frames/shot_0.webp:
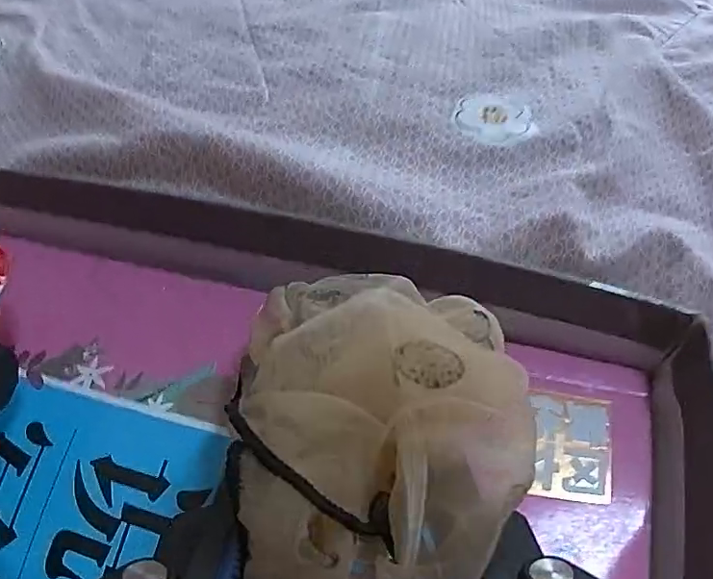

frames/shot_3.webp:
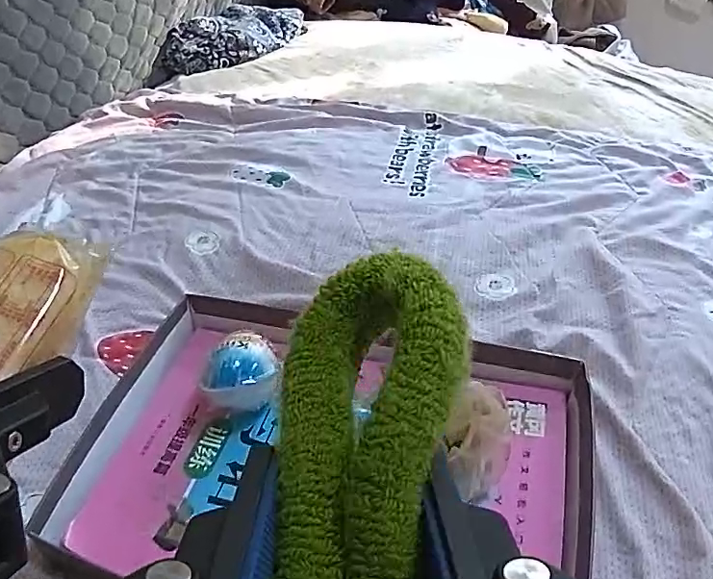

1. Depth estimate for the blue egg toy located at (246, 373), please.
359 mm.
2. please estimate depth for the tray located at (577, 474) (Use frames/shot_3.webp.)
338 mm.
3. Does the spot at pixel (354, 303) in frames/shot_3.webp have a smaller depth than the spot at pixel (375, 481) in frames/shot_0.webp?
No.
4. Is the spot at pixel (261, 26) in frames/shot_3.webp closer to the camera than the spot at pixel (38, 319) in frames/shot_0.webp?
No.
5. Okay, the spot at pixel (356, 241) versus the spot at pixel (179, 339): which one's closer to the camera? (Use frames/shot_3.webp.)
The spot at pixel (179, 339).
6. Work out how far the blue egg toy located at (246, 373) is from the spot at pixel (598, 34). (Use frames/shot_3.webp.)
2169 mm.
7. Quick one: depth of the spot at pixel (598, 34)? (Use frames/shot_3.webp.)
1984 mm.
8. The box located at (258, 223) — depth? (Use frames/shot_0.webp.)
175 mm.
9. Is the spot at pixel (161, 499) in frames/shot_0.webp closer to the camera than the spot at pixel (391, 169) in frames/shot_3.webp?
Yes.
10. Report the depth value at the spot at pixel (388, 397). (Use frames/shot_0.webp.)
82 mm.
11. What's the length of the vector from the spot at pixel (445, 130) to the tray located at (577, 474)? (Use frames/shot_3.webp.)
572 mm.
